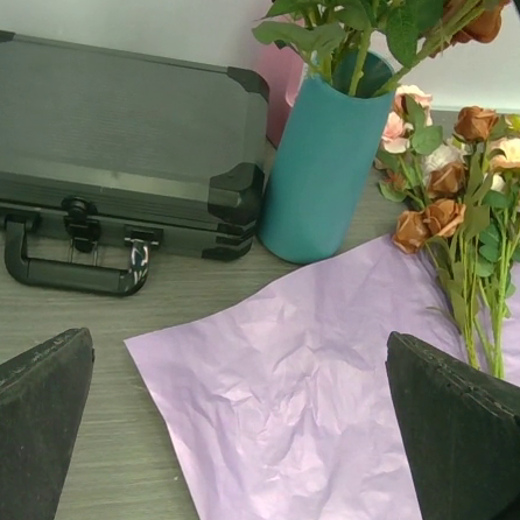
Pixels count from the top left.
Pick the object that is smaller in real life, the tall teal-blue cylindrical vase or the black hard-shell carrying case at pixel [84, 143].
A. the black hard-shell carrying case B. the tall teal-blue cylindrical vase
B
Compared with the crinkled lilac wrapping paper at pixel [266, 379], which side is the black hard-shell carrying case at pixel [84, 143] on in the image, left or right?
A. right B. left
B
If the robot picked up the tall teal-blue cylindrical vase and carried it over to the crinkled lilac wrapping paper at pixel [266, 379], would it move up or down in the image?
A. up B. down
B
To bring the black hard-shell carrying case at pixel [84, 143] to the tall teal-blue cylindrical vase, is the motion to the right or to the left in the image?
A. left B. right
B
